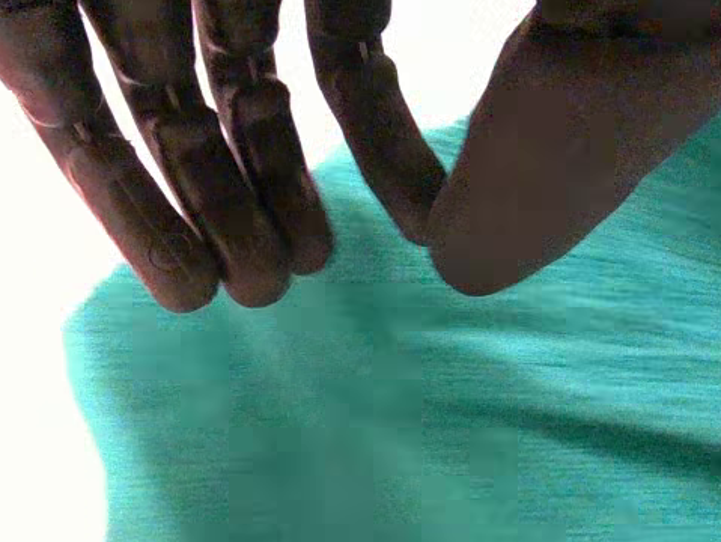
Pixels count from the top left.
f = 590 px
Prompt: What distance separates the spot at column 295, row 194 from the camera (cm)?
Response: ~13.5 cm

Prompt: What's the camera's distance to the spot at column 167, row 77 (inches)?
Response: ~4.8 in

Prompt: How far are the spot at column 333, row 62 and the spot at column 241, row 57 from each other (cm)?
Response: ~2.3 cm

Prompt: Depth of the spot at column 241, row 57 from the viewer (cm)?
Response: ~13.2 cm

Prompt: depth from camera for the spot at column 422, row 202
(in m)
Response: ~0.138 m

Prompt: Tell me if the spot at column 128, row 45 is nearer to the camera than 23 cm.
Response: yes

